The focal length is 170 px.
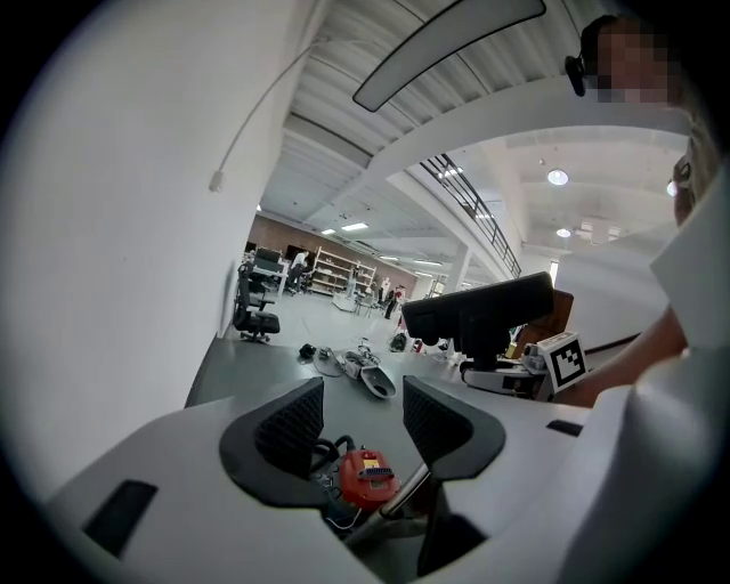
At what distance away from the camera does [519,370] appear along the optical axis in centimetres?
20.1

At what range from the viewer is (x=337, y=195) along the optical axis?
126.62 inches

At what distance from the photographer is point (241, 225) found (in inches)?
63.61

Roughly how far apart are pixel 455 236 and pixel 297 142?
306.2 centimetres

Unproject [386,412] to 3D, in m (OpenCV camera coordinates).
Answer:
(0.189, 1.095, 1.417)

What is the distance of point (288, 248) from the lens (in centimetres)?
606.4

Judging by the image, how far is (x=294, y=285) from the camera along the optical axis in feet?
18.72

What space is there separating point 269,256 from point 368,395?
163.69 inches

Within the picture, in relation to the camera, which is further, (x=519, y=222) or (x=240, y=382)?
(x=519, y=222)

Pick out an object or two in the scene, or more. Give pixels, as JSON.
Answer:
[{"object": "metal wand", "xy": [404, 491]}]

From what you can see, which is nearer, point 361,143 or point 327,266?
point 361,143

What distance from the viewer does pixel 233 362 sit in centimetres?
130.7

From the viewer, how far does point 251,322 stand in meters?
1.85

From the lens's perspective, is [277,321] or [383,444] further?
[277,321]

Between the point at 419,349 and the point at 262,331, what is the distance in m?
3.00

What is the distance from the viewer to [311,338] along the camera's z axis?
310.1 centimetres

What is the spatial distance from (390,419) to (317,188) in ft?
13.58

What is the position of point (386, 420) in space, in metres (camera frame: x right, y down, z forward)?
(0.179, 1.104, 1.313)
